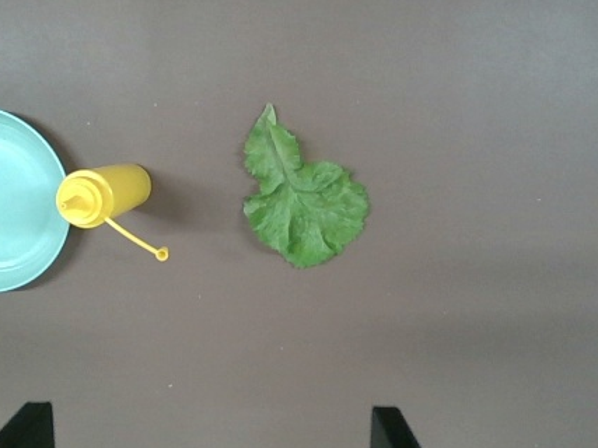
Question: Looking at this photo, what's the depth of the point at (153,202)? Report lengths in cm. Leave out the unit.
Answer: 56.9

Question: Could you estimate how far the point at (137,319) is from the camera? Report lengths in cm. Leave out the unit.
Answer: 59.1

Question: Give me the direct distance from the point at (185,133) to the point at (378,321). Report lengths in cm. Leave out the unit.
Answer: 28.9

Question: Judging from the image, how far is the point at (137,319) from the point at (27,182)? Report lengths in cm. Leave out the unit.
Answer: 19.0

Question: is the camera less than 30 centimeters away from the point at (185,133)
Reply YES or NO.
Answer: NO.

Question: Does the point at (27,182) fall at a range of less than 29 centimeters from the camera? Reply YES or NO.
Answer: NO.

